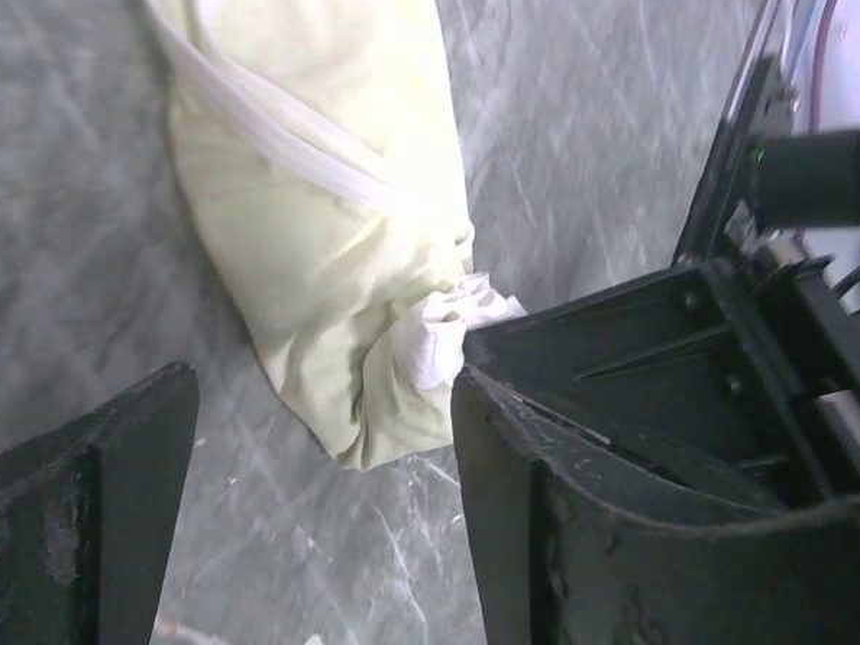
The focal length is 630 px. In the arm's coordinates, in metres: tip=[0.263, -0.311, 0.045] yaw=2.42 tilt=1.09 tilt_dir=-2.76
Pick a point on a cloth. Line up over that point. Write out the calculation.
Cloth: pixel (300, 35)
Spot straight below the gripper: (247, 364)
Offset right in the image ≈ 0.004 m
Offset up in the image ≈ 0.089 m
Image right, in the arm's axes = (cos(yaw), sin(yaw)) = (cos(2.42), sin(2.42)) = (-0.751, 0.661)
Image up, in the arm's axes = (-sin(yaw), cos(yaw)) = (-0.661, -0.751)
Move = offset right · image right + offset up · image up = 0.004 · (-0.751, 0.661) + 0.089 · (-0.661, -0.751) = (-0.062, -0.064) m
New position = tip + move = (0.263, -0.311) + (-0.062, -0.064) = (0.201, -0.375) m
Length of the move = √((-0.062)² + (-0.064)²) = 0.089 m
Already lined up (within 0.02 m)? 0.089 ≥ 0.02, so no
